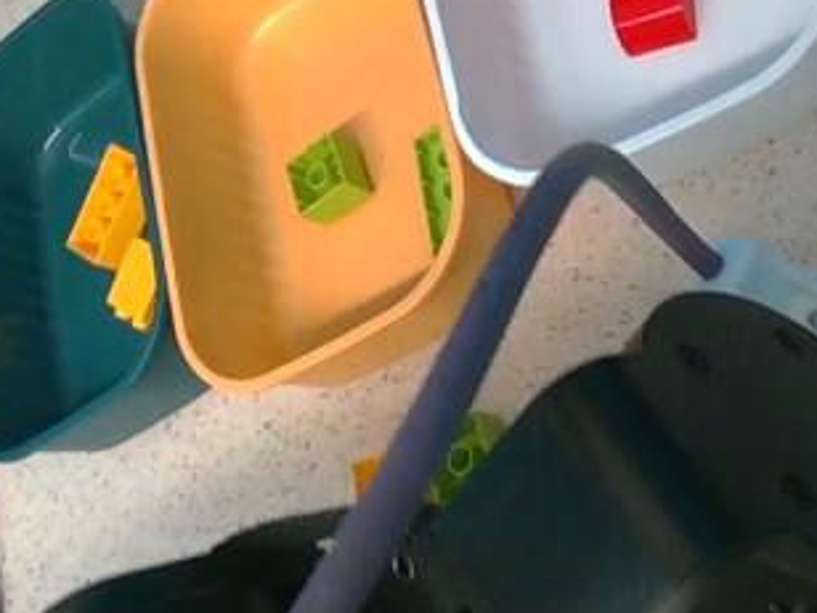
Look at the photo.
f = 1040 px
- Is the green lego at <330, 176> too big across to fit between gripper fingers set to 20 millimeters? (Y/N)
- Y
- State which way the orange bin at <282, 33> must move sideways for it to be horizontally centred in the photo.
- Right
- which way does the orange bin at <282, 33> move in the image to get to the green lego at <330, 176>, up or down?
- Down
